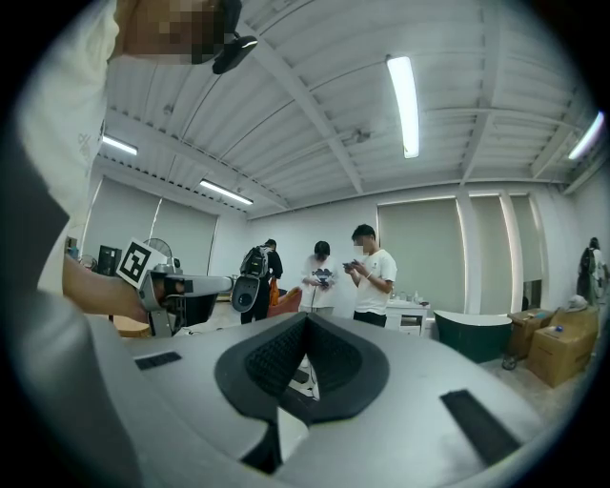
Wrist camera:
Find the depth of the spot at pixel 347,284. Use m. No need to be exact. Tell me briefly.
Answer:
Its depth is about 2.8 meters.
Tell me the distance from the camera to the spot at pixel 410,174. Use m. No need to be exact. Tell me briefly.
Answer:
It's 2.2 meters away.
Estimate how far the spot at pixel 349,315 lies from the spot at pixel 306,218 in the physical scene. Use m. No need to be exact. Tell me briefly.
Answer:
~2.5 meters
